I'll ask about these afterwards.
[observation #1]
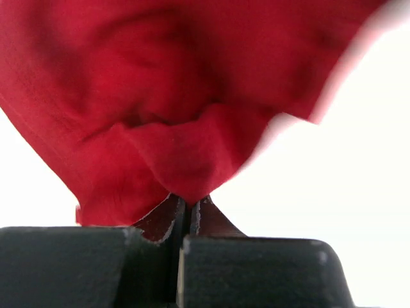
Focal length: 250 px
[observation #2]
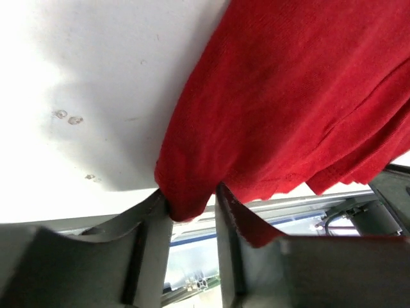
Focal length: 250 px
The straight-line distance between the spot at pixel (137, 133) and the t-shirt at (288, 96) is 2.5 in.
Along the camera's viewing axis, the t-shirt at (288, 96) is 4.1 in out.
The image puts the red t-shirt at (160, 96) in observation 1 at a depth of 6.5 in.
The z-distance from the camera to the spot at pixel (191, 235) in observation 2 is 10.0 in.
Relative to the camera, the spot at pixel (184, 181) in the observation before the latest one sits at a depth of 5.5 in.
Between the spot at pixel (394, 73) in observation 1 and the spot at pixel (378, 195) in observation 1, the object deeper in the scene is the spot at pixel (378, 195) in observation 1.
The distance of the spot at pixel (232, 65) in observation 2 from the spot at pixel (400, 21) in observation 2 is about 2.6 in.
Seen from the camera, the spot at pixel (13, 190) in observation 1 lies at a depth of 7.7 in.
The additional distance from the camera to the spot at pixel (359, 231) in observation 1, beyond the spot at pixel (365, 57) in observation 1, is 6.1 in.
